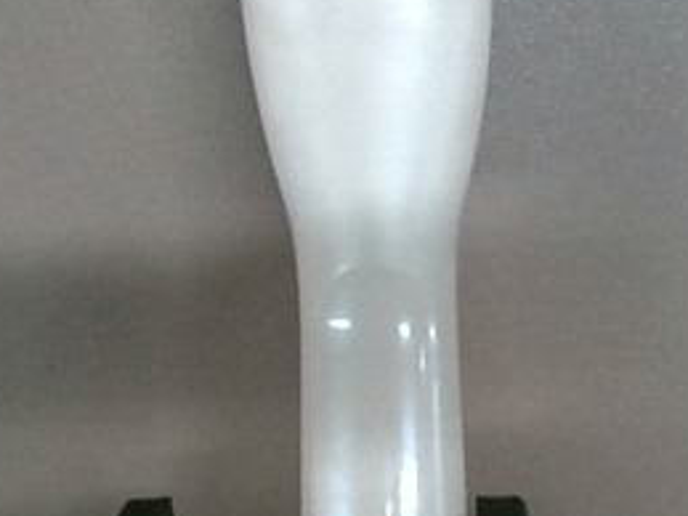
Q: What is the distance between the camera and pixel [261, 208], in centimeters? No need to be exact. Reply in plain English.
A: Somewhere near 20 cm.
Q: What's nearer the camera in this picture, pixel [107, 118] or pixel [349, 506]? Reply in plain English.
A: The closer one is pixel [349, 506].
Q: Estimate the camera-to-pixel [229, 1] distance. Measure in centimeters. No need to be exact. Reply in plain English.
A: Close to 19 cm.
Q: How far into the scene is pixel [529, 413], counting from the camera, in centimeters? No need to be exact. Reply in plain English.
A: That's 20 cm.
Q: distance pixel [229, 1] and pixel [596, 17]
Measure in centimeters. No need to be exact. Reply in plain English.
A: About 7 cm apart.
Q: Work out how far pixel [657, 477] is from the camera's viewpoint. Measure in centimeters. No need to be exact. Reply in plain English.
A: Maybe 20 cm.
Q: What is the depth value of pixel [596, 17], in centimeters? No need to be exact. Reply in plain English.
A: Close to 19 cm.
